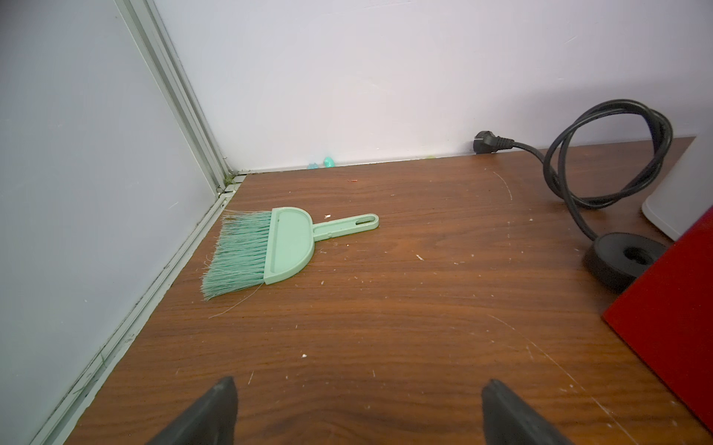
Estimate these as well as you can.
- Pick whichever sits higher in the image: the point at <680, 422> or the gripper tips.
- the gripper tips
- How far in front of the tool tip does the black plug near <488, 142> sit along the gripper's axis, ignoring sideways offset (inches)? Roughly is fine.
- 14 inches
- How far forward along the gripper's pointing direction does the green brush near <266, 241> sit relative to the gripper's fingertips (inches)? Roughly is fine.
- 7 inches
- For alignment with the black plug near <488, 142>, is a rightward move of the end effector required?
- yep
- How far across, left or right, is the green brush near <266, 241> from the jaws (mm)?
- left: 103 millimetres
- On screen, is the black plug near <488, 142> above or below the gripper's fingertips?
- above
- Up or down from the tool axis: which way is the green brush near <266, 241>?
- down
